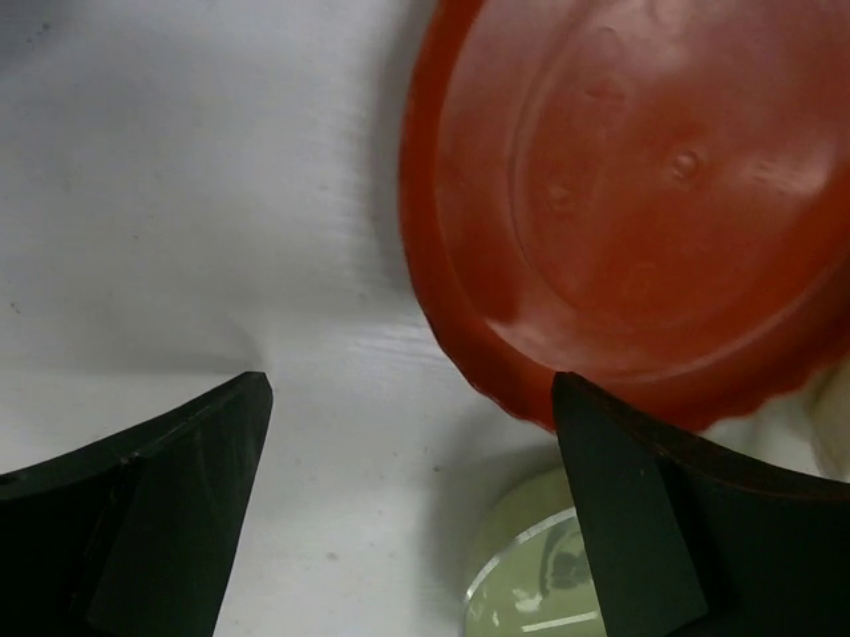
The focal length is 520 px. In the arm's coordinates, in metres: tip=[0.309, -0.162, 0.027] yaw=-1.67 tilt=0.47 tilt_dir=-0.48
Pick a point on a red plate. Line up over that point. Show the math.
Red plate: at (627, 169)
Where the gripper would land: (401, 359)
Gap right in the image: about 0.064 m
Gap up in the image: about 0.056 m
Image right, in the arm's axes = (cos(yaw), sin(yaw)) = (cos(-1.67), sin(-1.67)) = (-0.099, -0.995)
Image up, in the arm's axes = (-sin(yaw), cos(yaw)) = (0.995, -0.099)
Move = gap right * image right + gap up * image up = 0.064 * (-0.099, -0.995) + 0.056 * (0.995, -0.099) = (0.049, -0.069) m
Goal = tip + move = (0.309, -0.162) + (0.049, -0.069) = (0.358, -0.231) m
Distance to move = sqrt(0.049^2 + (-0.069)^2) = 0.085 m
Lined up before the move (within 0.02 m)? 0.085 >= 0.02, so no
